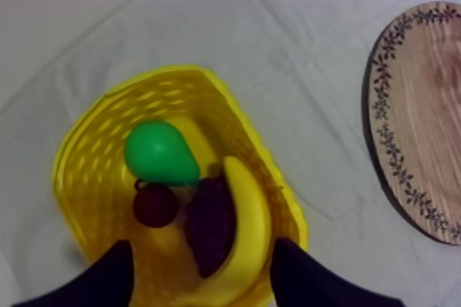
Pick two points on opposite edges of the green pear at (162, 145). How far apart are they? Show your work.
True size: about 6.4 cm
Opposite edges: (162, 121), (162, 183)
Apparent size = 183 - 121 = 62 px
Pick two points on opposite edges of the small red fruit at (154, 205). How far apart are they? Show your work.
True size: about 5.2 cm
Opposite edges: (132, 205), (178, 205)
Apparent size = 178 - 132 = 46 px
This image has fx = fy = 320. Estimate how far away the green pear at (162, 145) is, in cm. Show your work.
Distance from the camera = focal length * true size / apparent size = 320 * 6.4 / 62 = 33.0 cm
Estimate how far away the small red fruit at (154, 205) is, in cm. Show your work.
Distance from the camera = focal length * true size / apparent size = 320 * 5.2 / 46 = 36.2 cm
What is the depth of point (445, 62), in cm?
30.0
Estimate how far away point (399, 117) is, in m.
0.31
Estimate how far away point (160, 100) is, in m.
0.32
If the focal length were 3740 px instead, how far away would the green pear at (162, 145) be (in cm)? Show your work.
Distance from the camera = focal length * true size / apparent size = 3740 * 6.4 / 62 = 386.1 cm
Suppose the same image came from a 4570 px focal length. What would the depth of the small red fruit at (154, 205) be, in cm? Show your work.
Distance from the camera = focal length * true size / apparent size = 4570 * 5.2 / 46 = 516.6 cm
